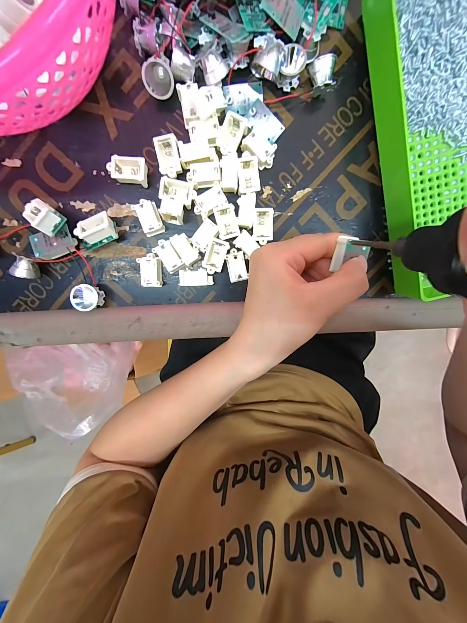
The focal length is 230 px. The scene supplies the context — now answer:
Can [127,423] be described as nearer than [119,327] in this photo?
No

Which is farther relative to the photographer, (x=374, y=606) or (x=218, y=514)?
(x=218, y=514)

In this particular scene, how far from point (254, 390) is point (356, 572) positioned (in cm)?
16.8

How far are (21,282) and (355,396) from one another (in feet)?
1.348

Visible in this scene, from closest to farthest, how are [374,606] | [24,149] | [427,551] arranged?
1. [374,606]
2. [427,551]
3. [24,149]

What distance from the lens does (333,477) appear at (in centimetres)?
20.9

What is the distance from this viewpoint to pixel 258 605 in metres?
0.138

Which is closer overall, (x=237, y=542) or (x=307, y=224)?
(x=237, y=542)

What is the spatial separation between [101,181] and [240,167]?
120 mm

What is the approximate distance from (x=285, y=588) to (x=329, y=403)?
0.188 m

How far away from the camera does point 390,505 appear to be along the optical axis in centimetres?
19.0

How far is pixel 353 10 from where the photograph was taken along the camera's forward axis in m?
0.185

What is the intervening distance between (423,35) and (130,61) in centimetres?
22.7

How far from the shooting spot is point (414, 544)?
6.65 inches

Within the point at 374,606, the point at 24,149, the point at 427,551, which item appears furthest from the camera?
the point at 24,149

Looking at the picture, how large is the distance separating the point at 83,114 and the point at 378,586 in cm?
39.4

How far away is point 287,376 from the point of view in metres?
0.299

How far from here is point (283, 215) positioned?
21.4cm

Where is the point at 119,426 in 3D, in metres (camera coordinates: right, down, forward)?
(-0.120, 0.121, 0.250)

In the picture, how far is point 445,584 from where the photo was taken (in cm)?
15.0

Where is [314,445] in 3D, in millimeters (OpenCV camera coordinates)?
(80, 132, 231)

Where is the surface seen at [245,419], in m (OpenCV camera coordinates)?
(0.015, 0.125, 0.274)

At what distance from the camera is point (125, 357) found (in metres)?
0.583
